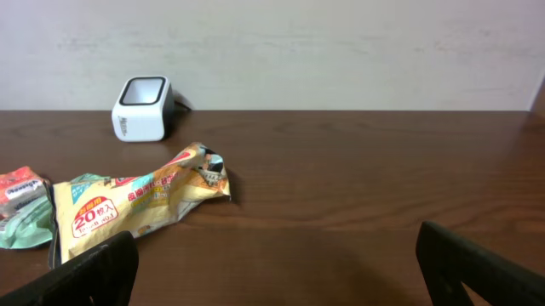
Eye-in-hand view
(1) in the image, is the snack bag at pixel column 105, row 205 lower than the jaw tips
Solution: no
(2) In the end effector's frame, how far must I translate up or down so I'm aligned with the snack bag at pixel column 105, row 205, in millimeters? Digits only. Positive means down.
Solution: 80
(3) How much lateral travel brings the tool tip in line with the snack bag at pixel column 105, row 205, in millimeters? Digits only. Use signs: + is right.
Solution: -154
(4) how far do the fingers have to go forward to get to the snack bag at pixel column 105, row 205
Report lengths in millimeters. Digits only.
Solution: 138
